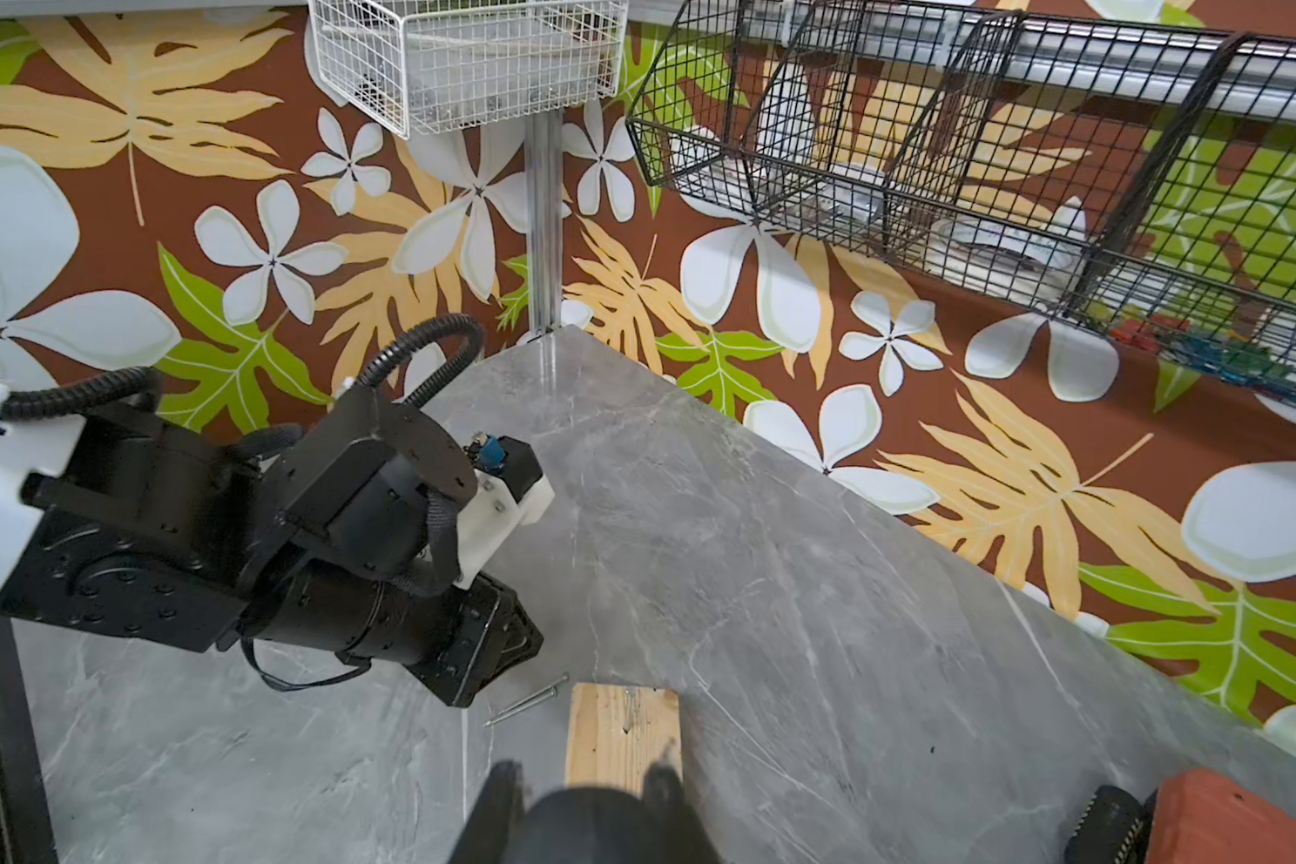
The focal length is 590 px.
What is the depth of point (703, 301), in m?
0.718
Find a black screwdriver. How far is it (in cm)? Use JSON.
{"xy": [1110, 824], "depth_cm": 38.3}
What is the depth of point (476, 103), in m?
0.523
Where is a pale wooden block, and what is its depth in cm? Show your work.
Position in the image: (622, 718)
Opposite edges: (568, 735), (680, 743)
Span in the image = √((680 - 568)² + (743 - 735)²) = 112 px
True span ≈ 7.7 cm
Distance = focal length × true span / span in the image = 590 × 7.7 / 112 = 40.6 cm
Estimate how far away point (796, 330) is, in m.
0.642
